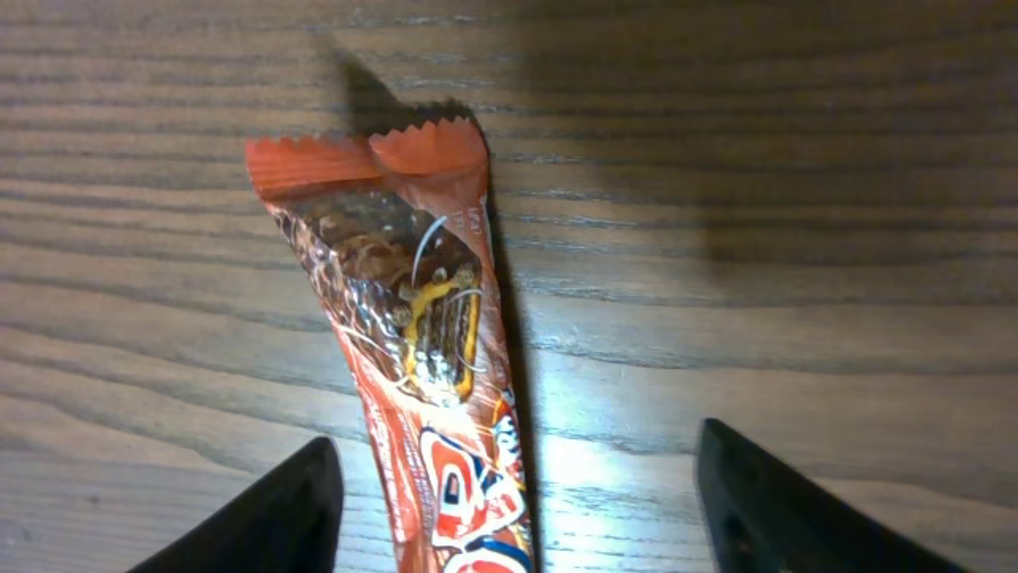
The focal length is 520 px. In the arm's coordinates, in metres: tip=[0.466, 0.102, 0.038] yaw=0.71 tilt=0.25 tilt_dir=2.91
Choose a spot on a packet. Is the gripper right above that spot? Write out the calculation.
Packet: pixel (373, 199)
Spot straight below the gripper: (524, 395)
Gap right in the image ≈ -0.033 m
Gap up in the image ≈ 0.048 m
Image right, in the arm's axes = (cos(yaw), sin(yaw)) = (cos(0.71), sin(0.71)) = (0.758, 0.652)
Image up, in the arm's axes = (-sin(yaw), cos(yaw)) = (-0.652, 0.758)
Move = gap right × image right + gap up × image up = -0.033 × (0.758, 0.652) + 0.048 × (-0.652, 0.758) = (-0.056, 0.015) m
Target = tip + move = (0.466, 0.102) + (-0.056, 0.015) = (0.410, 0.117) m
Distance to move = √((-0.056)² + 0.015²) = 0.058 m
Lined up (within 0.02 m)? 0.058 ≥ 0.02, so no
